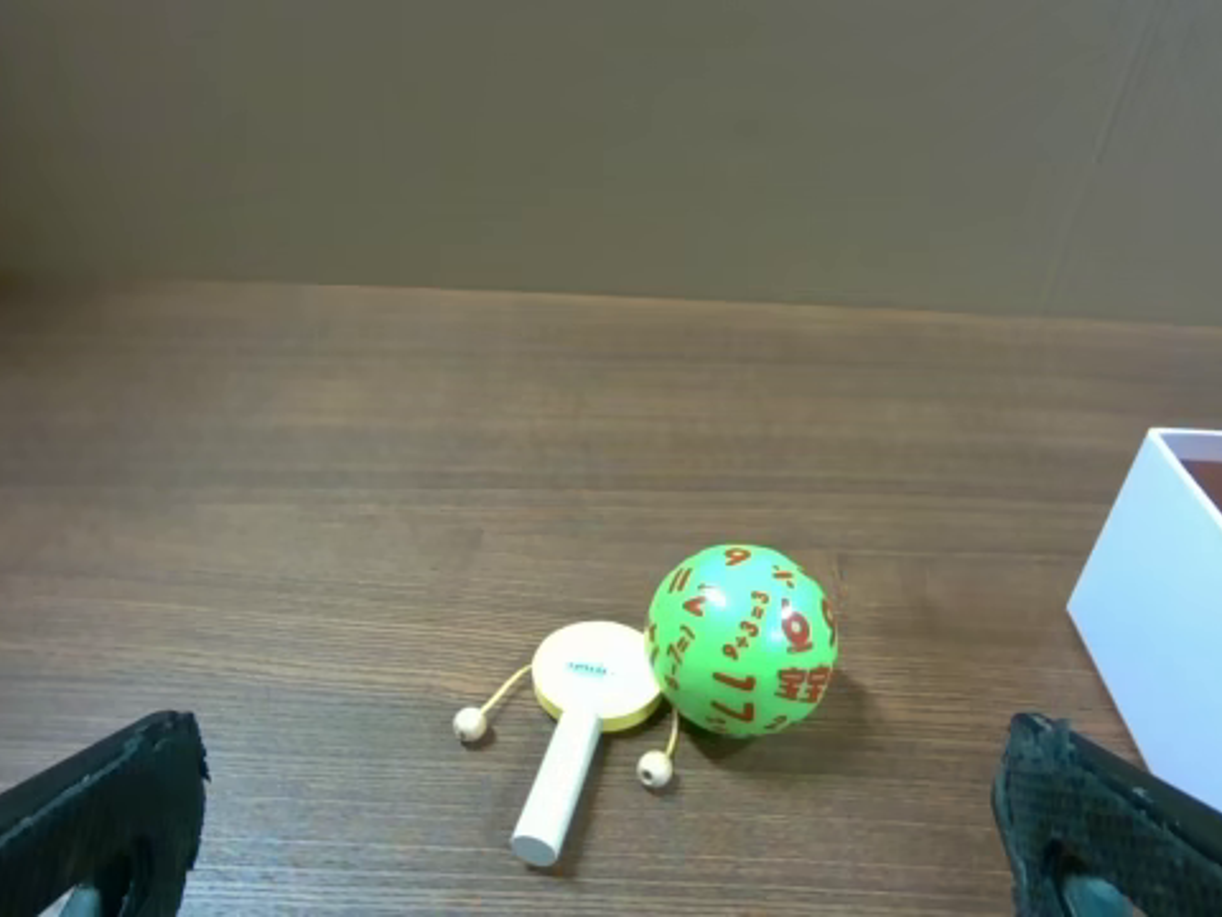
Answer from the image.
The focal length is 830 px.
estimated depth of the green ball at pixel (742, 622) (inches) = 10.3
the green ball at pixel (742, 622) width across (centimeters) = 6.3
